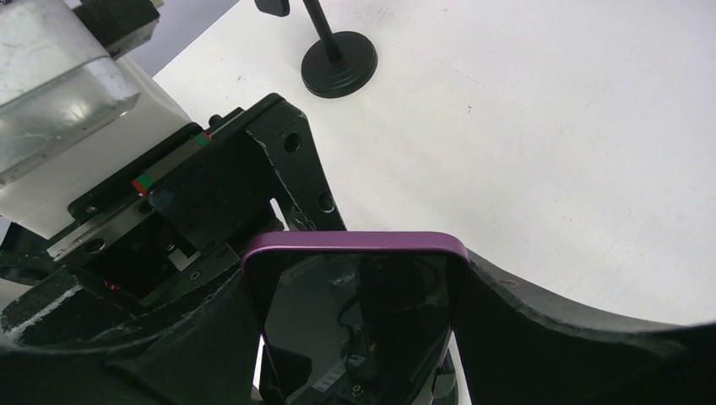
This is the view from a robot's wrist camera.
1. Vector, fingertips to the phone, camera axes x right, y up, z backward, m.
(0.003, -0.013, 0.030)
